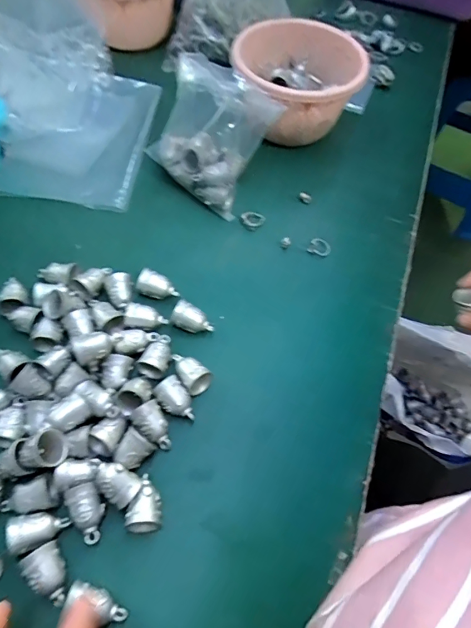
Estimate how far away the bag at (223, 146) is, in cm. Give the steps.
Edges: (237, 74), (182, 187)
Actual size ≈ 13.3 cm
Apparent size = √((237 - 182)² + (187 - 74)²) = 126 px
Focal length ≈ 430 px
Distance from the camera = focal length × actual size / apparent size = 430 × 13.3 / 126 = 45.4 cm
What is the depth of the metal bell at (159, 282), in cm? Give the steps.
Edges: (137, 278), (179, 295)
Actual size ≈ 4.3 cm
Apparent size = √((179 - 137)² + (295 - 278)²) = 45 px
Distance from the camera = focal length × actual size / apparent size = 430 × 4.3 / 45 = 41.1 cm
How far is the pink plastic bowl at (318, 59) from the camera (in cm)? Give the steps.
Edges: (232, 65), (369, 65)
Actual size ≈ 16.2 cm
Apparent size = 369 - 232 = 137 px
Distance from the camera = focal length × actual size / apparent size = 430 × 16.2 / 137 = 50.8 cm
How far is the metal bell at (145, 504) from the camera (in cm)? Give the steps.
Edges: (144, 474), (144, 533)
Actual size ≈ 4.2 cm
Apparent size = 533 - 474 = 59 px
Distance from the camera = focal length × actual size / apparent size = 430 × 4.2 / 59 = 30.6 cm
